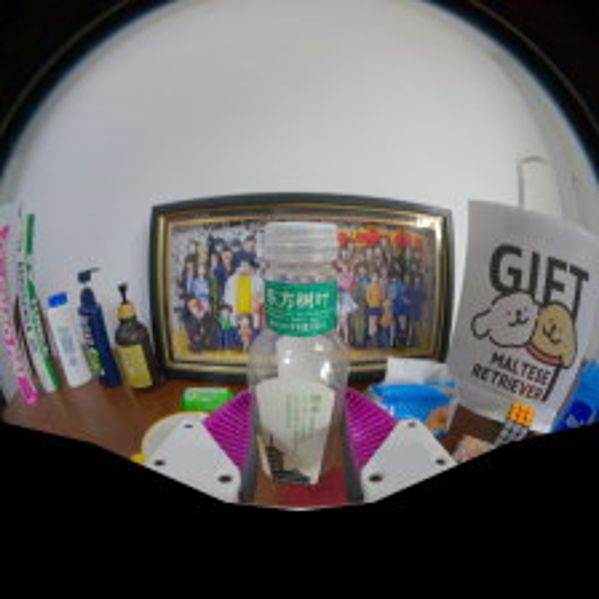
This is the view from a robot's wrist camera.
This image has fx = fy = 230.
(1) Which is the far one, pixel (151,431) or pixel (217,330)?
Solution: pixel (217,330)
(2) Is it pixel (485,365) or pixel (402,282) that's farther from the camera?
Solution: pixel (402,282)
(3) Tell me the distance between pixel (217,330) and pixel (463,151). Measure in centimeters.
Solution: roughly 76.1 centimeters
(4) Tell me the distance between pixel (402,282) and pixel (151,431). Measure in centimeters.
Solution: roughly 45.2 centimeters
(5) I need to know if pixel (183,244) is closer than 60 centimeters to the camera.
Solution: yes
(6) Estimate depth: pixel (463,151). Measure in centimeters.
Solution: roughly 41.6 centimeters
